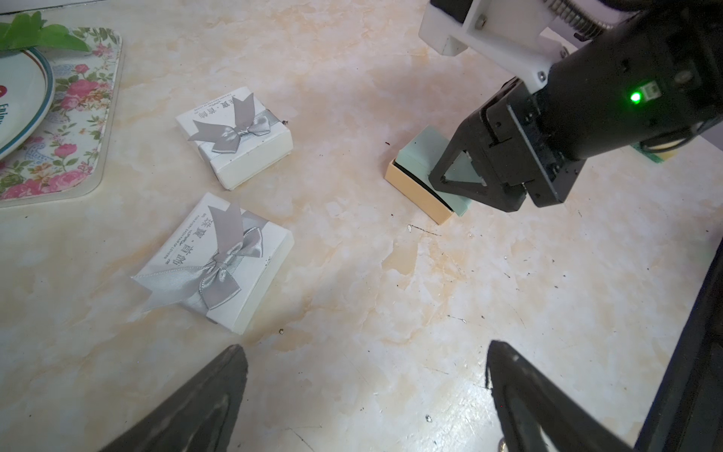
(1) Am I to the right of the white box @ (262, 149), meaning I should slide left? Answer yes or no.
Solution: Yes
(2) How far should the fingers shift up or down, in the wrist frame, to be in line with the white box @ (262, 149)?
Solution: Up 34 millimetres
